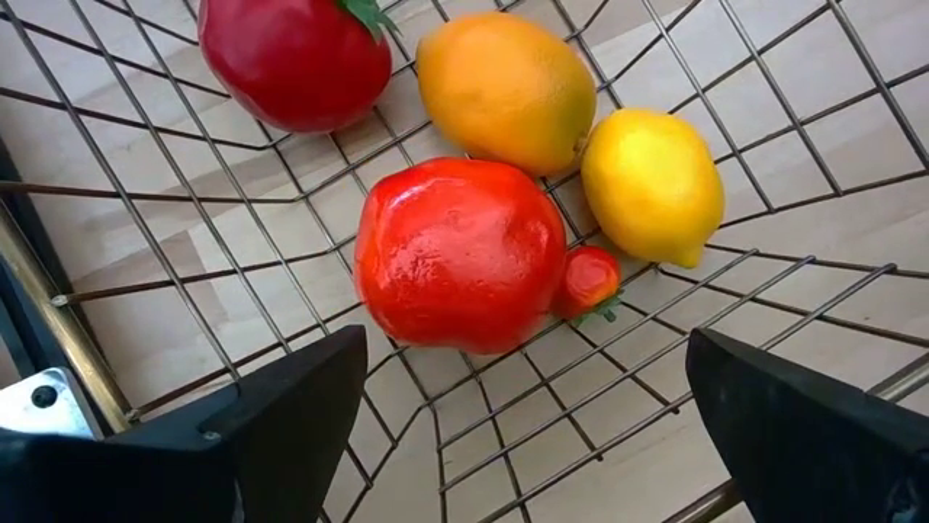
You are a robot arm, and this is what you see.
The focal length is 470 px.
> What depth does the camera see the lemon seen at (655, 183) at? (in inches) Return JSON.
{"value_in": 6.9}
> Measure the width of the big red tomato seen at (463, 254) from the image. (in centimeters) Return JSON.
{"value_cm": 7.7}
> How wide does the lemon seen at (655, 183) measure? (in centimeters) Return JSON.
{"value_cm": 5.5}
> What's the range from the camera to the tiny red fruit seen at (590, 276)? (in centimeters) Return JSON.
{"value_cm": 19.8}
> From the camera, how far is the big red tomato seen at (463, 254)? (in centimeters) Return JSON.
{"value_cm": 16.1}
